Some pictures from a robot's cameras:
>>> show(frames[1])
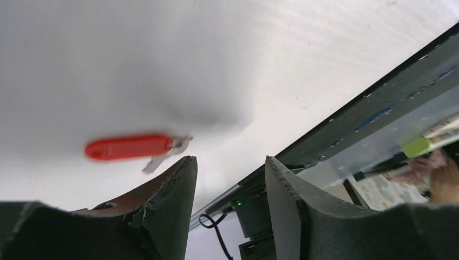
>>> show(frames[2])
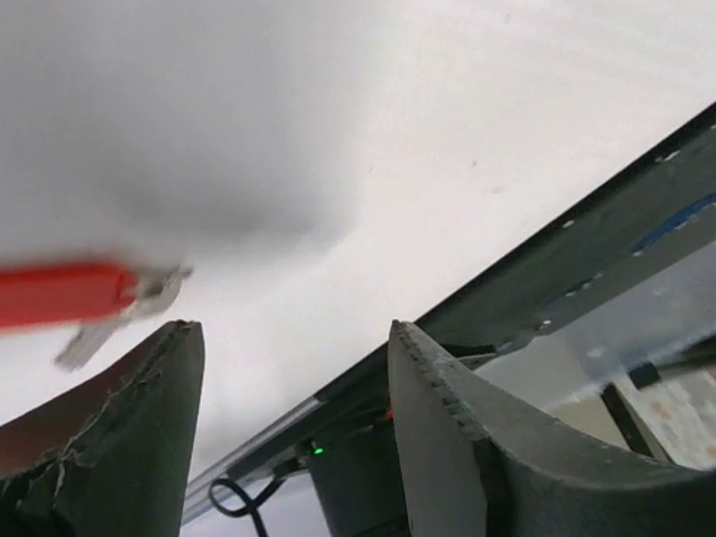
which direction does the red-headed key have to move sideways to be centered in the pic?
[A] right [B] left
A
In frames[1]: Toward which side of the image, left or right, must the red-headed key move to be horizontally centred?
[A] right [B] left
A
